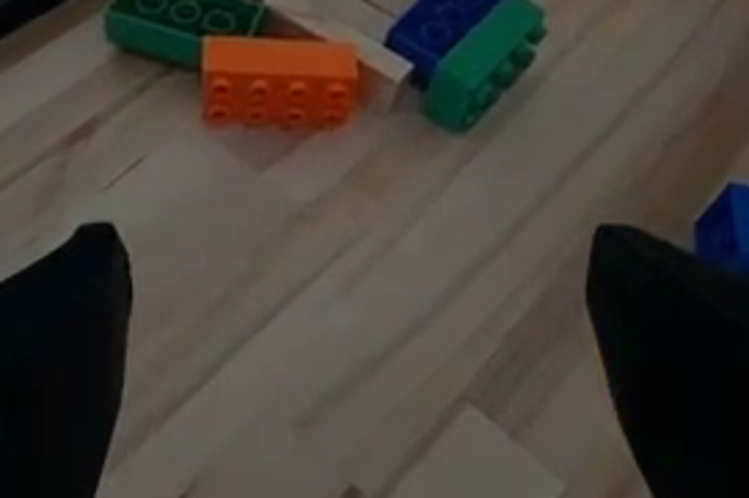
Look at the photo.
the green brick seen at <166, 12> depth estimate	15.6 in
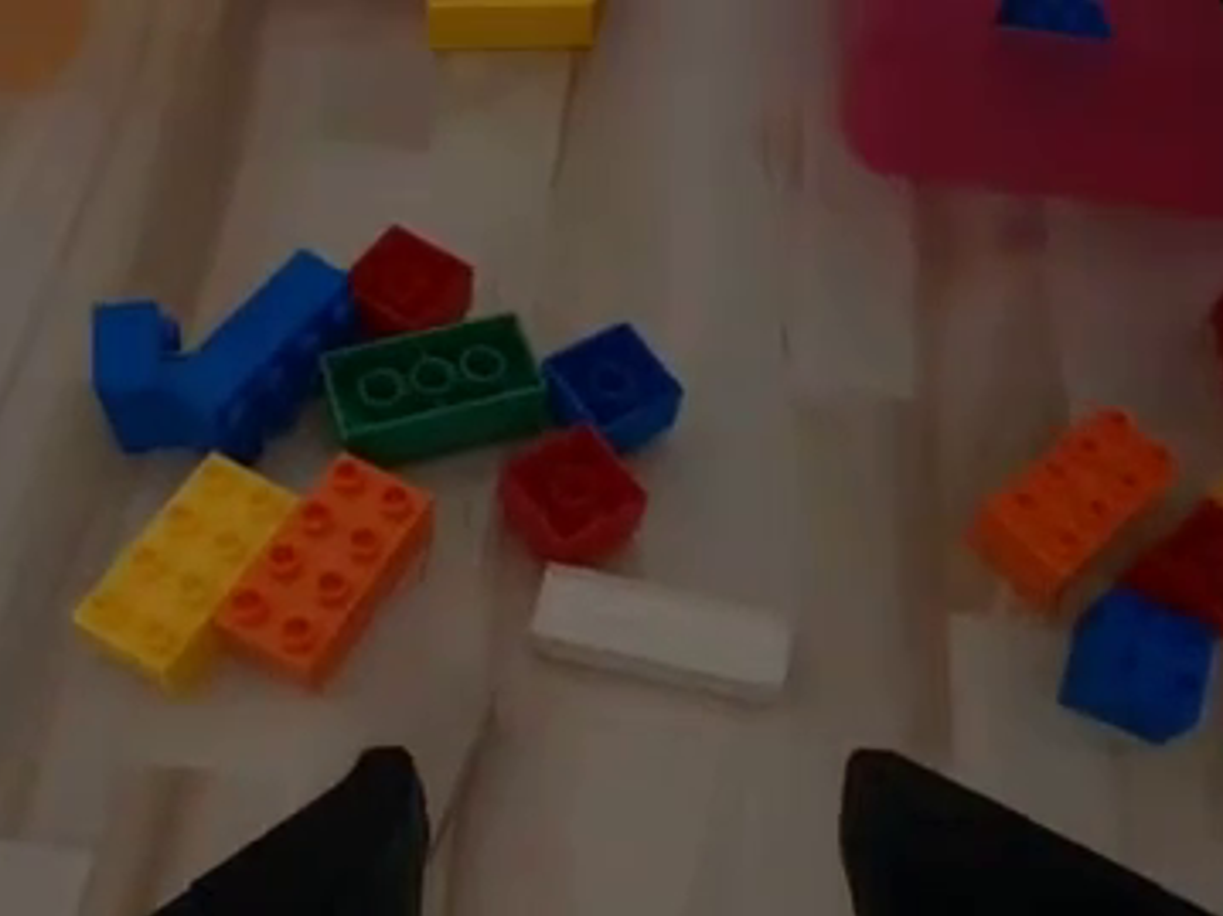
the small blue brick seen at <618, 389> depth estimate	13.4 in
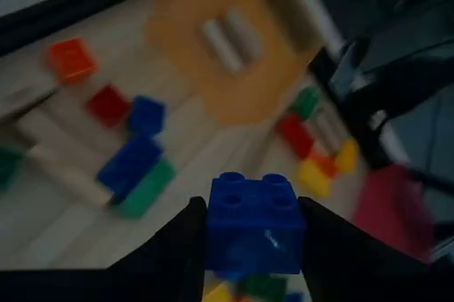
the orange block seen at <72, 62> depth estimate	10.4 in
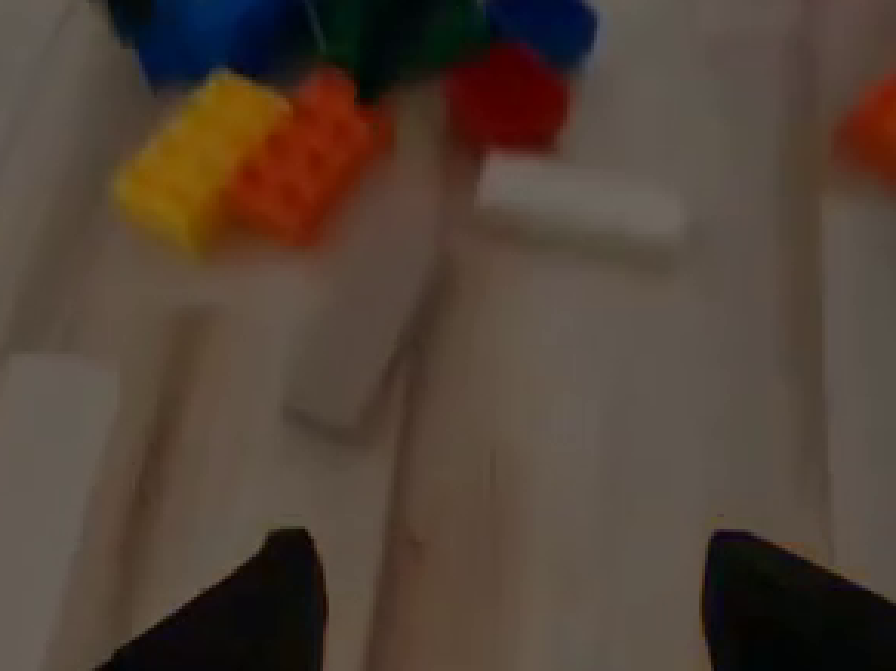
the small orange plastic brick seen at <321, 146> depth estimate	13.7 in
